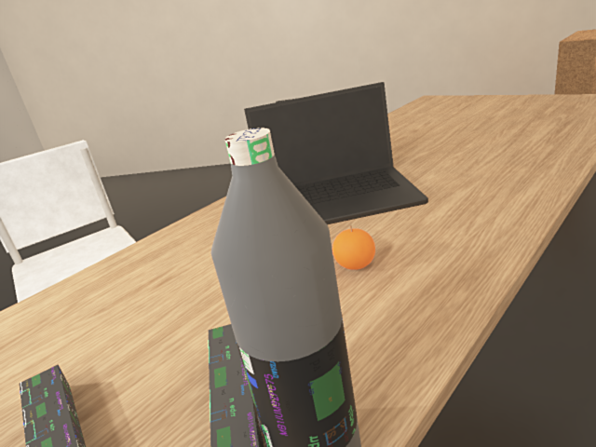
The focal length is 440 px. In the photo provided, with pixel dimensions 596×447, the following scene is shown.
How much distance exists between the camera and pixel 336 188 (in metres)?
0.97

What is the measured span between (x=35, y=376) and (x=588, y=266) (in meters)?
2.06

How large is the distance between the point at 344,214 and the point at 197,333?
0.37 metres

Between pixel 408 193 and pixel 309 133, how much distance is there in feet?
0.87

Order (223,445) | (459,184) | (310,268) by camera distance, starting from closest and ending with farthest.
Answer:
(310,268), (223,445), (459,184)

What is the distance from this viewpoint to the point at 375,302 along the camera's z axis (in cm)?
60.9

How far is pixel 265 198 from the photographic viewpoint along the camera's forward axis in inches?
11.20

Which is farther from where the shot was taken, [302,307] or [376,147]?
[376,147]

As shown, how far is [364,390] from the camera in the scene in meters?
0.47

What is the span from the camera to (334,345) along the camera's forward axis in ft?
1.09

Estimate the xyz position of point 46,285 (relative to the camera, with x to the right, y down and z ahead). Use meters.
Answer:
(-0.888, 0.218, 1.542)

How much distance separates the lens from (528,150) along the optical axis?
1.02 metres

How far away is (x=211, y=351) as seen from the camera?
512mm

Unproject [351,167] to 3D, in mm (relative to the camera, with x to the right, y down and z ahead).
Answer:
(126, -133, 1029)

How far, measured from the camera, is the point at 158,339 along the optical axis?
614 millimetres

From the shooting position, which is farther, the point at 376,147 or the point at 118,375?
the point at 376,147

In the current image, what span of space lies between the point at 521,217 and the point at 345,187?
36.1cm

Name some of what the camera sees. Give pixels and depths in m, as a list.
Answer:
- bottle [283, 302]: 0.294 m
- laptop [338, 152]: 1.015 m
